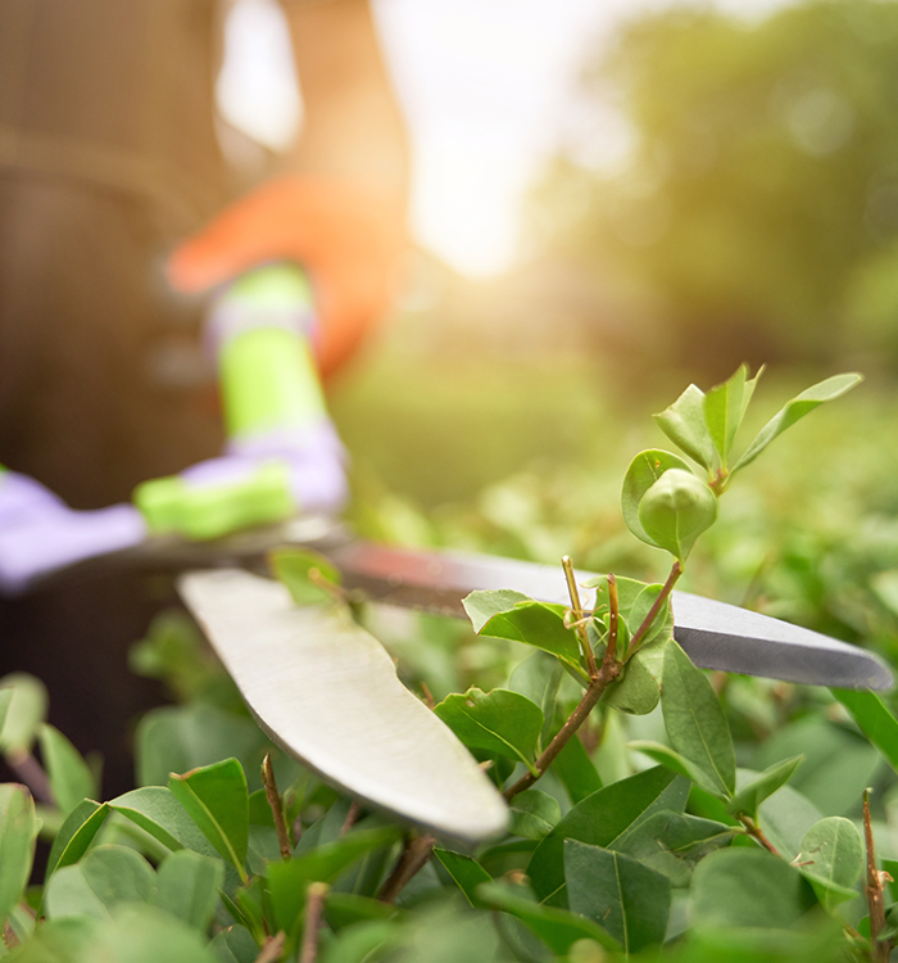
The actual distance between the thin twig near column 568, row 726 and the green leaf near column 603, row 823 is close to 2.9 centimeters.
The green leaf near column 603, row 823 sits 25.0 centimeters from the camera.
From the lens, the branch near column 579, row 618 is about 24.7 centimeters away.
